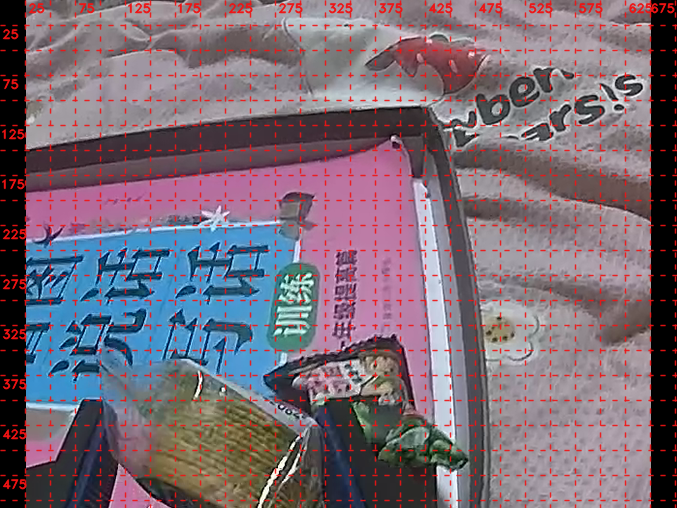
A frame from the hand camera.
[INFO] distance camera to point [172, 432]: 0.10m
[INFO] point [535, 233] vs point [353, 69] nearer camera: point [535, 233]
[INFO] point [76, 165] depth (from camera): 0.34m
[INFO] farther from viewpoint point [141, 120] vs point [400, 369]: point [141, 120]
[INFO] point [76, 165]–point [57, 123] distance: 0.09m
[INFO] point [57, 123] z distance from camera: 0.40m
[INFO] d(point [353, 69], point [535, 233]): 0.18m
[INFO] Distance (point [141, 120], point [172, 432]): 0.34m
